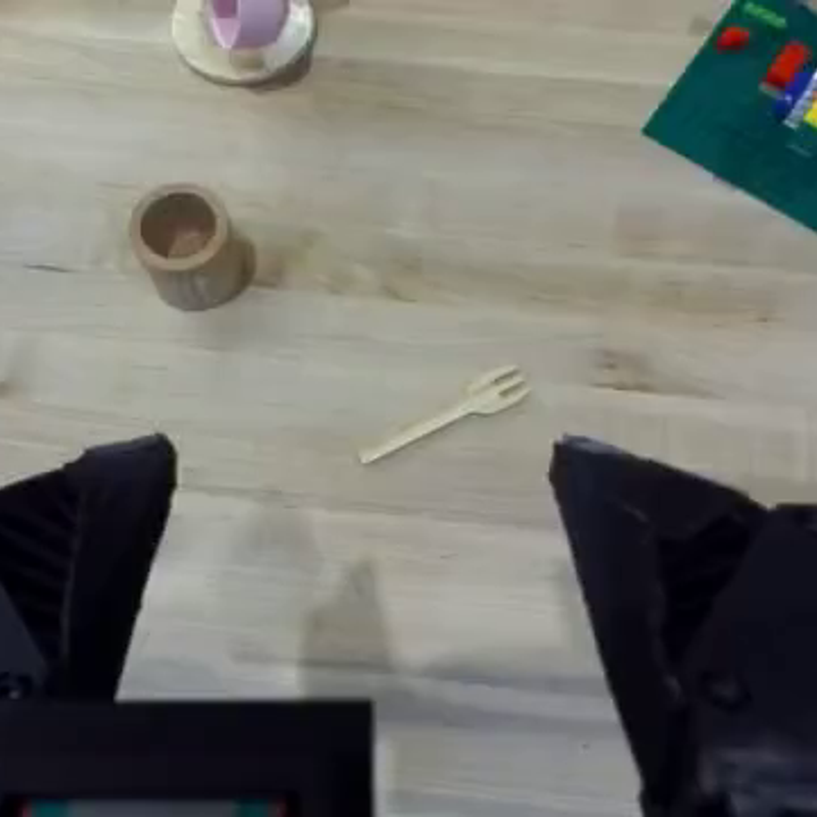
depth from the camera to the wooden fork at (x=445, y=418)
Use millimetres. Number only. 495
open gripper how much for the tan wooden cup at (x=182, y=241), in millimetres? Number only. 56
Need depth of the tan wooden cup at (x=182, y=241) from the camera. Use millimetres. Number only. 511
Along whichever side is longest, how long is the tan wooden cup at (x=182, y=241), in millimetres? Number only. 79
